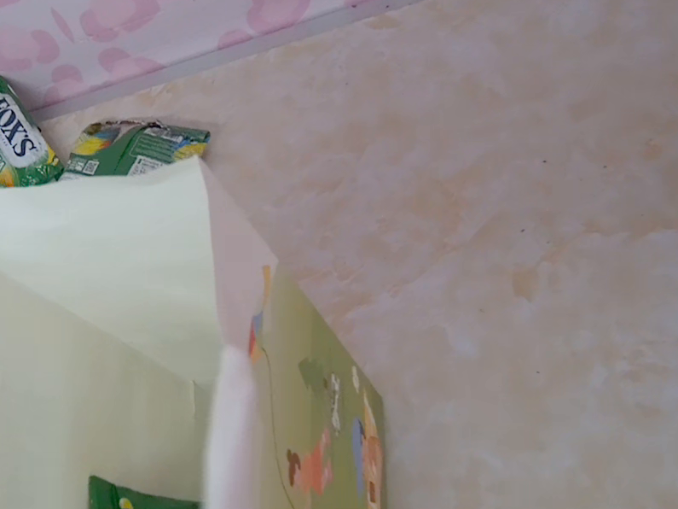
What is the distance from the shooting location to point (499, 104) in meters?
0.464

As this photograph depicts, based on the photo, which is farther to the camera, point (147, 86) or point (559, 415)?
point (147, 86)

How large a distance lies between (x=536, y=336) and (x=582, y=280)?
4.4 centimetres

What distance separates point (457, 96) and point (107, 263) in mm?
348

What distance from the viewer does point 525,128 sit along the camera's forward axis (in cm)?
45.4

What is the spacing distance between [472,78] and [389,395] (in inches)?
9.23

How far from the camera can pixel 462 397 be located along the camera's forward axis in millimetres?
379

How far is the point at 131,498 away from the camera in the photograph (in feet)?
0.759

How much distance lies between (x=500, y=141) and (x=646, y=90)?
0.092 m

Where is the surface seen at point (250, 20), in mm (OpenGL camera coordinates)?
(-87, 199, -540)

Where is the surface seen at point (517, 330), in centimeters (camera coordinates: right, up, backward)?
(10.4, -4.7, -39.3)

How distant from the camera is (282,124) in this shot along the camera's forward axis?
0.487 metres

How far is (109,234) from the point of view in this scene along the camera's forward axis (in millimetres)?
171

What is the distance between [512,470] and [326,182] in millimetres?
224

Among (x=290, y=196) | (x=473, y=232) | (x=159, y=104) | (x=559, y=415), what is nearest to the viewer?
(x=559, y=415)

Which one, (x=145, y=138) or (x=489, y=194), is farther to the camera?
(x=145, y=138)

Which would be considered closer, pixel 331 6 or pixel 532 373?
pixel 532 373

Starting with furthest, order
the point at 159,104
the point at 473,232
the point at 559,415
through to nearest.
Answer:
the point at 159,104, the point at 473,232, the point at 559,415

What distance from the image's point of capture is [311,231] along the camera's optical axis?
0.441 meters

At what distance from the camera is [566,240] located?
0.415 m

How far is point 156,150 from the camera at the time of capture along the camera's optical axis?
18.03 inches

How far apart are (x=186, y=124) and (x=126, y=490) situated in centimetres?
34.3

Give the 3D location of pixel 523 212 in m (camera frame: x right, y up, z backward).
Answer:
(0.114, 0.024, -0.427)
